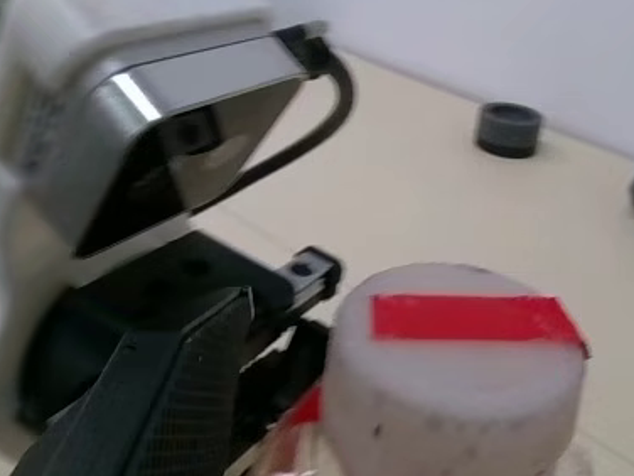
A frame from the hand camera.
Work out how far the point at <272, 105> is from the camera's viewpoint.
The depth is 0.122 m.
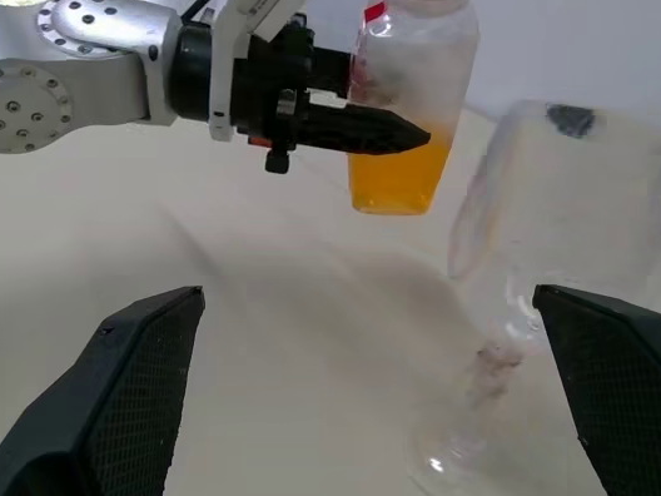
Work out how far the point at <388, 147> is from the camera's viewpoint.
The depth is 0.265 m.
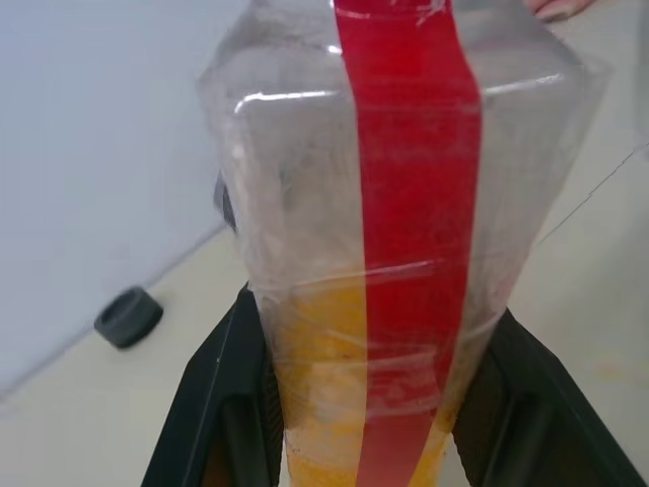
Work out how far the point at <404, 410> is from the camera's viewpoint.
The depth is 0.065 m.
